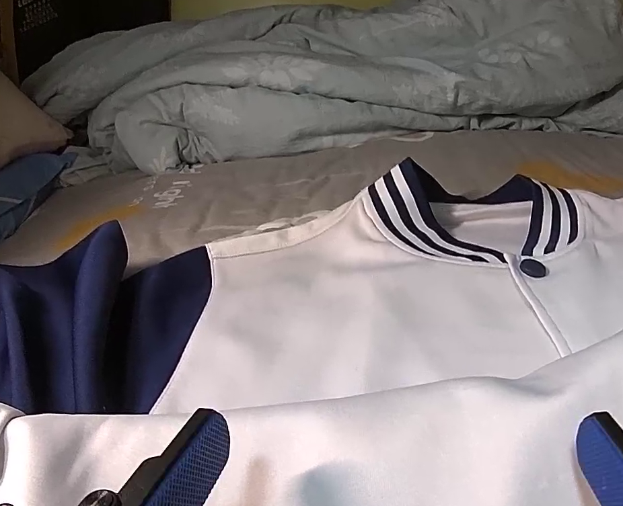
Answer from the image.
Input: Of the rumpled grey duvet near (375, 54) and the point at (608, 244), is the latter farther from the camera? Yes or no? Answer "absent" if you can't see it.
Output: No
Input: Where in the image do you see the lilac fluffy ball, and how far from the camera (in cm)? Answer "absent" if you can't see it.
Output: absent
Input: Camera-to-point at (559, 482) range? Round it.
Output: 9 centimeters
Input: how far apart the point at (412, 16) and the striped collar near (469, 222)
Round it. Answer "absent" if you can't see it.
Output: 51 centimeters
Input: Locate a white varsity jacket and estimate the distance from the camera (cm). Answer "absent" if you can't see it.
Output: (375, 316), 22 centimeters
